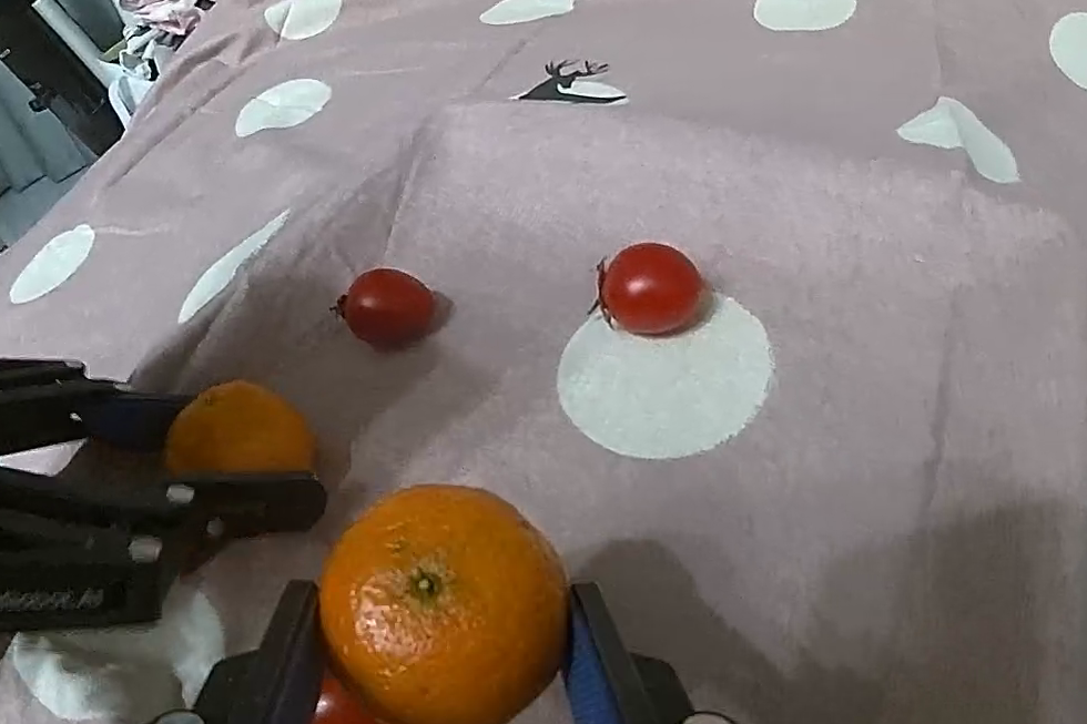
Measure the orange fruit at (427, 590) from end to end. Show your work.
Physical size: about 4.1 cm
Edges: (361, 516), (528, 704)
Apparent size = sqrt((528 - 361)^2 + (704 - 516)^2) = 251 px
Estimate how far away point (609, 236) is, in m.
0.24
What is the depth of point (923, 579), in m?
0.12
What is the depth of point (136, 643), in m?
0.18
